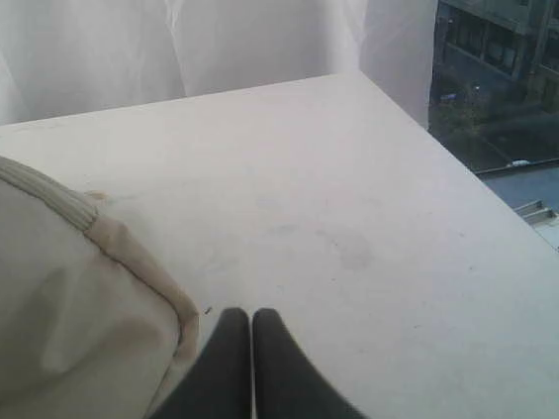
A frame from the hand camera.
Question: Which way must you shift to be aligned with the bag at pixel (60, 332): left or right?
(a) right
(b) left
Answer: b

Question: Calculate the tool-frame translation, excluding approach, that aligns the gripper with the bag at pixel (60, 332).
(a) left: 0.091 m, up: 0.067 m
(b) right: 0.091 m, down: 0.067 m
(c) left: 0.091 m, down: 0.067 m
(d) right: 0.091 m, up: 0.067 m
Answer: c

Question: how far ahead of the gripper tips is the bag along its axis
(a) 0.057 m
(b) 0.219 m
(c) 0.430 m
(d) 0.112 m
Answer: d

